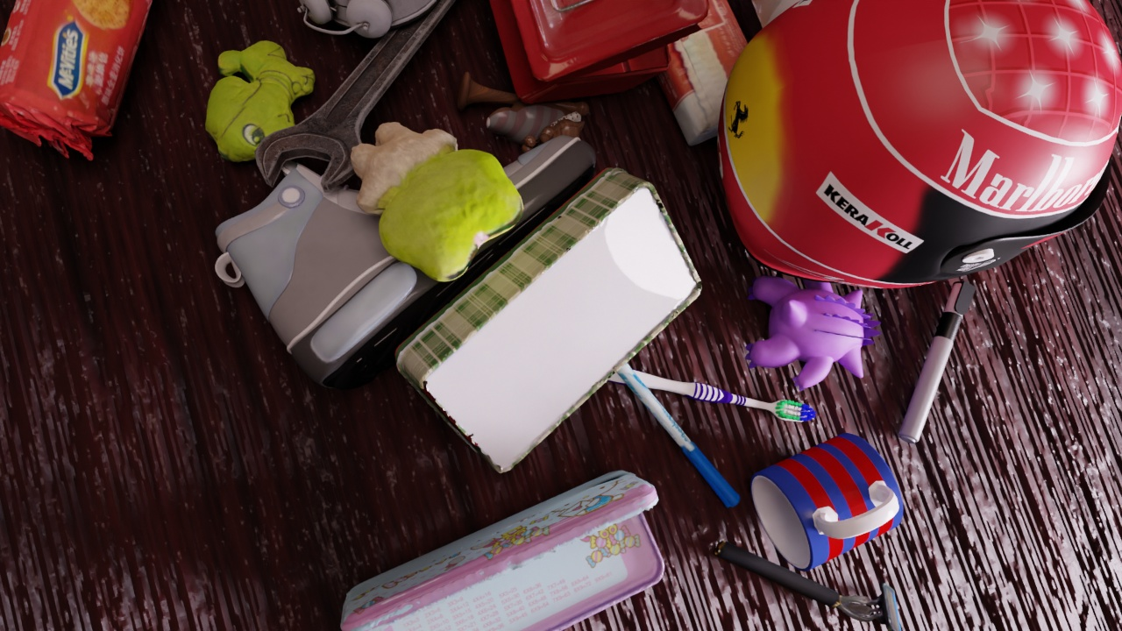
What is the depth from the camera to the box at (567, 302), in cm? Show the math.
Edge pixels: (438, 414), (666, 209)
Actual span across the view ≈ 21.0 cm
Span in the image = √((666 − 438)² + (414 − 209)²) = 307 px
Focal length ≈ 800 px
Distance = focal length × actual span / span in the image = 800 × 21.0 / 307 = 54.7 cm
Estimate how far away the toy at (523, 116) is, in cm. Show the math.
Edge pixels: (457, 100), (581, 133)
Actual span across the view ≈ 9.8 cm
Span in the image = √((581 − 457)² + (133 − 100)²) = 128 px
Distance = focal length × actual span / span in the image = 800 × 9.8 / 128 = 61.3 cm
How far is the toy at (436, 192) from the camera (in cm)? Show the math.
Edge pixels: (352, 147), (467, 268)
Actual span across the view ≈ 10.5 cm
Span in the image = √((467 − 352)² + (268 − 147)²) = 167 px
Distance = focal length × actual span / span in the image = 800 × 10.5 / 167 = 50.3 cm
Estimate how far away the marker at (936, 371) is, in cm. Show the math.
Edge pixels: (967, 281), (906, 441)
Actual span across the view ≈ 13.7 cm
Span in the image = √((967 − 906)² + (441 − 281)²) = 171 px
Distance = focal length × actual span / span in the image = 800 × 13.7 / 171 = 64.1 cm
